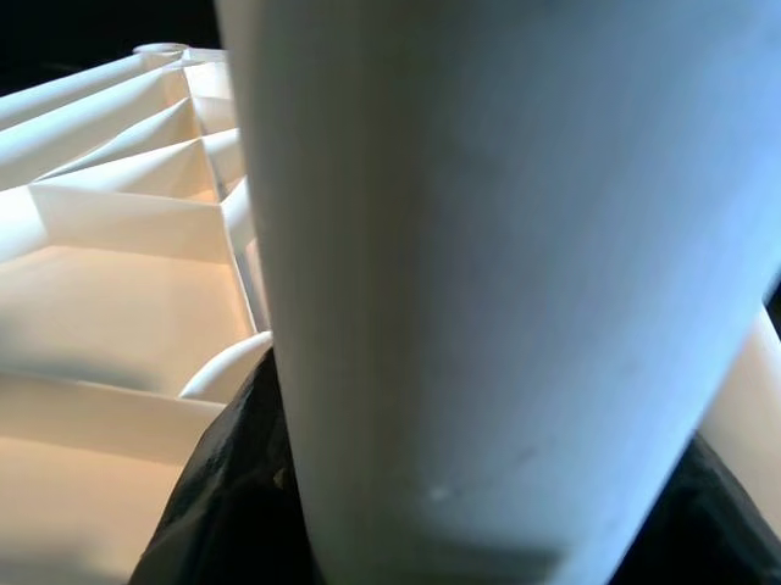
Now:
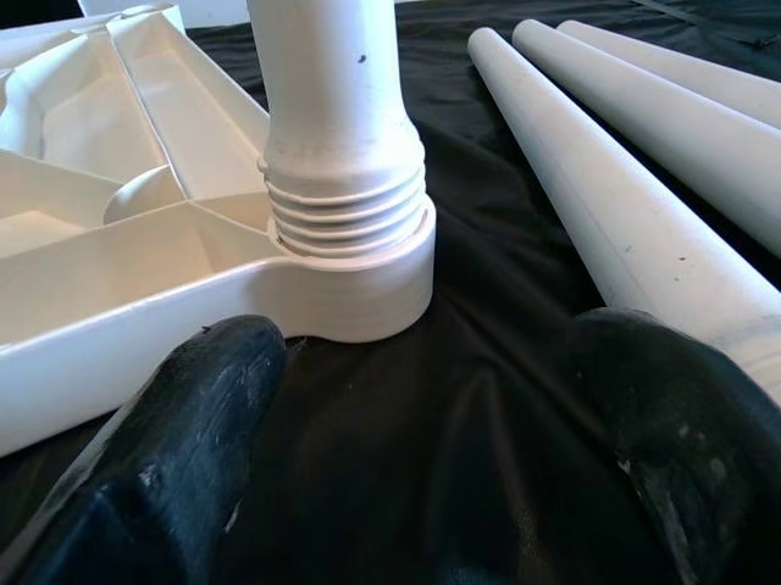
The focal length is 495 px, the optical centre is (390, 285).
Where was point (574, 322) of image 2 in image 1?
on the gripper
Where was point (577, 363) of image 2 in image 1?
on the gripper
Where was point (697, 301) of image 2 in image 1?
out of view
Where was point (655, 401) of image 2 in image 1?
on the gripper
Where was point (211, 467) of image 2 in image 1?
on the gripper
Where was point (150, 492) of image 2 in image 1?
on the gripper
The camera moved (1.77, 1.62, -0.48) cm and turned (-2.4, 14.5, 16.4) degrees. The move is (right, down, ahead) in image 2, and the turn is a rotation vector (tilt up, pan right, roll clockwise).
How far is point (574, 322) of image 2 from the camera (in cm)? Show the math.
In image 1: it moves with the camera, so can't triangulate
Depth ≈ 9.7 cm
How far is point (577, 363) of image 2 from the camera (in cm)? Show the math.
In image 1: it moves with the camera, so can't triangulate
Depth ≈ 9.7 cm
